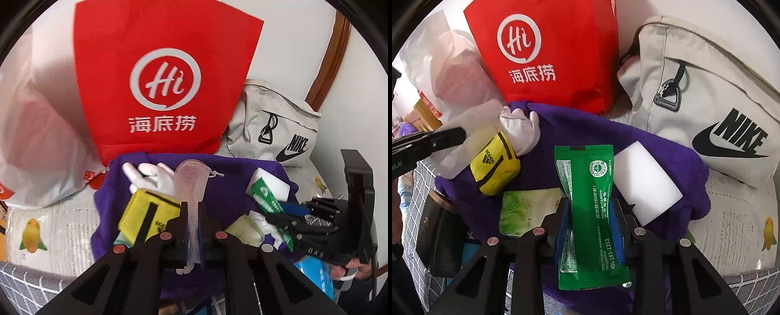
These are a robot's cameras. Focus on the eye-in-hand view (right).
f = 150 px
Q: How far is the grey Nike bag at x=707, y=99 from me, looking through this camera (centimeters)?
A: 12.2 centimeters
Q: How much farther off is the purple towel at x=576, y=133 than the pale green packet at x=526, y=210 (centimeters)?
A: 7.9 centimeters
Q: Depth of the green sachet at x=586, y=205 from the viewer (centimeters)?
A: 11.7 centimeters
Q: Which one's further back, the white glove at x=521, y=133 or the yellow pouch at x=494, y=168?
A: the white glove
Q: From this vantage point, how far off is the white sponge block at x=646, y=182 (centimeters)?
A: 13.9 centimeters
